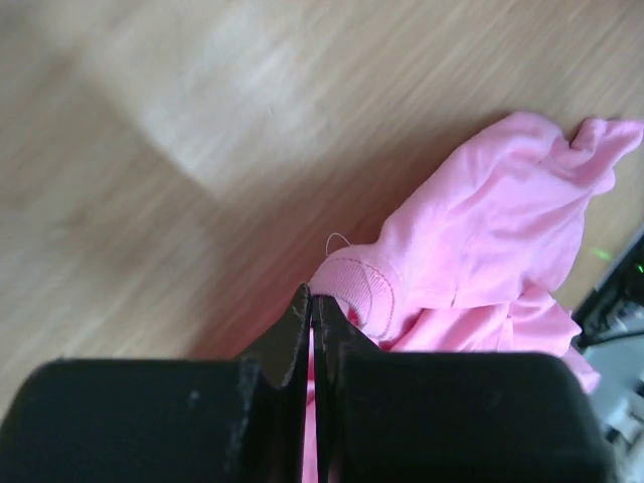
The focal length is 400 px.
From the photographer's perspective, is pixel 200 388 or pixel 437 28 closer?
pixel 200 388

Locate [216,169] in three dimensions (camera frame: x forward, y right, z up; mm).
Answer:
(162, -43, 30)

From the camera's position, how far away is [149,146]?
0.474 ft

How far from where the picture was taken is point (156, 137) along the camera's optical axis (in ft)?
0.47

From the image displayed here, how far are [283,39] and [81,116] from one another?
80mm

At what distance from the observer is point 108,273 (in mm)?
154

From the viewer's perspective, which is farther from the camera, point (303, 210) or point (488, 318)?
point (488, 318)

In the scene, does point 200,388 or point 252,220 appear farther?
point 252,220

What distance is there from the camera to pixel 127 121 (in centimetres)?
13.7

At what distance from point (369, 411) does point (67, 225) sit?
0.475ft

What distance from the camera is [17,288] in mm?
138

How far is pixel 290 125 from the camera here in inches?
6.76

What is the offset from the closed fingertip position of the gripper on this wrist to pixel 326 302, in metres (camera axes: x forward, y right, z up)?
(-0.027, 0.004, 0.000)

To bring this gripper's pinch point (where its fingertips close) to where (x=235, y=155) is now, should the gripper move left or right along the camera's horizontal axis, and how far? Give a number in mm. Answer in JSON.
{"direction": "left", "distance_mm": 33}

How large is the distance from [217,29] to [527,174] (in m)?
0.22

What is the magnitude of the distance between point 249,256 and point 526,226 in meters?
0.21

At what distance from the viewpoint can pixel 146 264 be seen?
0.16 meters

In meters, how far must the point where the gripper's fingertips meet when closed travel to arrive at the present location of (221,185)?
0.06

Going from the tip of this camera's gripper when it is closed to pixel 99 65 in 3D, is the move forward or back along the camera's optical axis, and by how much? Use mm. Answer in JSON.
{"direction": "back", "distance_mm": 23}

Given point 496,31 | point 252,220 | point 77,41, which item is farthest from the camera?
point 496,31

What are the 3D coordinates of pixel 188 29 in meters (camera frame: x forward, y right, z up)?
(0.137, -0.047, 0.075)

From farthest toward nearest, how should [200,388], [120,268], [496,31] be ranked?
[496,31] > [120,268] > [200,388]

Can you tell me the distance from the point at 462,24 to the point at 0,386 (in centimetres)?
26.2

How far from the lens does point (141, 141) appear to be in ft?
0.47

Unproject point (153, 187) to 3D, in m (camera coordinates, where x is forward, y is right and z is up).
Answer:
(0.151, -0.065, 0.021)

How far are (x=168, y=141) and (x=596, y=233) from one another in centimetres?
43.5

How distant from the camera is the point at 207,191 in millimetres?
163
